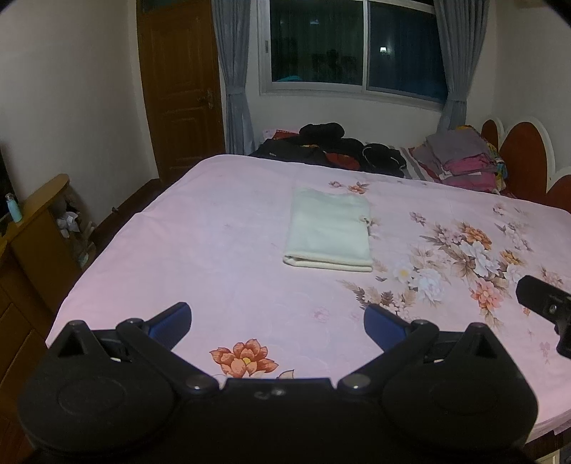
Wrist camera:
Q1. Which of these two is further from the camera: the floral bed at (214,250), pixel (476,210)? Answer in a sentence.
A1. My answer is pixel (476,210).

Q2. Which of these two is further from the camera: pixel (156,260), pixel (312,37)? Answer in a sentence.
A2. My answer is pixel (312,37).

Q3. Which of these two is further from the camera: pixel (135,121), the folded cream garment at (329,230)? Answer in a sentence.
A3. My answer is pixel (135,121).

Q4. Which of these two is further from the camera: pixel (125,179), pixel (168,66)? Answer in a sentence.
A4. My answer is pixel (125,179).

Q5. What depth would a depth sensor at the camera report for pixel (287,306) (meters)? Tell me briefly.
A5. 0.471 m or so.

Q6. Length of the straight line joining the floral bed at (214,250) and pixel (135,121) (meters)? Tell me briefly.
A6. About 2.482 m, straight-line.

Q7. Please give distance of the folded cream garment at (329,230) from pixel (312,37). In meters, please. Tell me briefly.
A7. About 1.990 m, straight-line.

